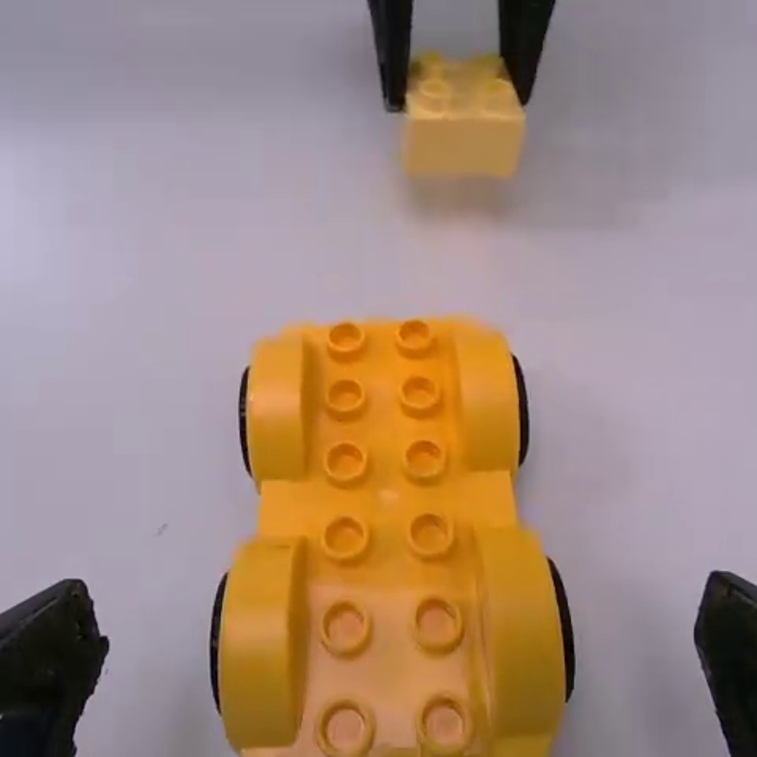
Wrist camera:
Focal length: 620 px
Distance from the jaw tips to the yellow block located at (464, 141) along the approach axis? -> I'd say 0.115 m.
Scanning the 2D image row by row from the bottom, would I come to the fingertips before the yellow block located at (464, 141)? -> Yes.
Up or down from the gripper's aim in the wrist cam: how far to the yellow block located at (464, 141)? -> 0.059 m up in the tool frame.
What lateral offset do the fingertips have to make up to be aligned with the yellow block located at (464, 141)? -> Roughly 0.019 m to the right.
